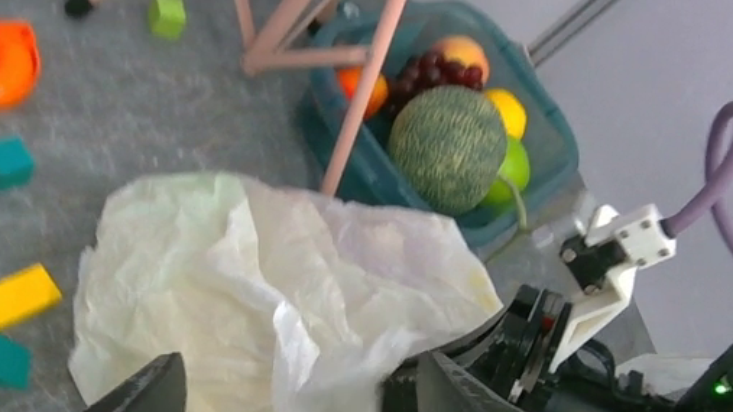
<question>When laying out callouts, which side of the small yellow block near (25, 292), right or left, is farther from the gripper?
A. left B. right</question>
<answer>A</answer>
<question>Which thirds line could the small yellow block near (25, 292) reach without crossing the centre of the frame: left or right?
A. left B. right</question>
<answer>A</answer>
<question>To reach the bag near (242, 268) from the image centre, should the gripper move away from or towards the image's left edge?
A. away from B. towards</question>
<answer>B</answer>
